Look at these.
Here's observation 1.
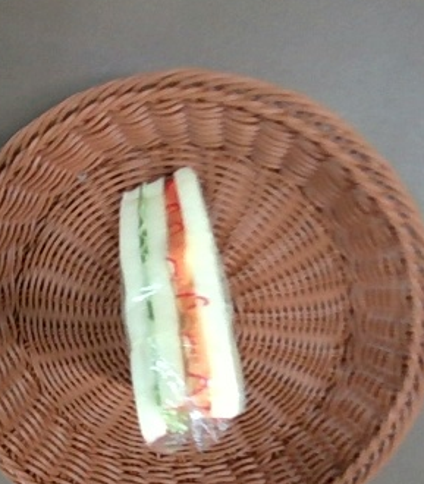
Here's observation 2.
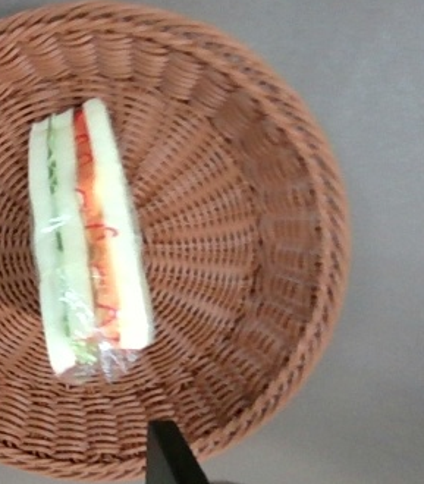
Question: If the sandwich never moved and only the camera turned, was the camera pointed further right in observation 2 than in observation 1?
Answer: Yes

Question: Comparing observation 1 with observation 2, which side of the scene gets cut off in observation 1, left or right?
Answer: Right

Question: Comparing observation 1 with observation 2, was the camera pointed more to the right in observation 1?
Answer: No

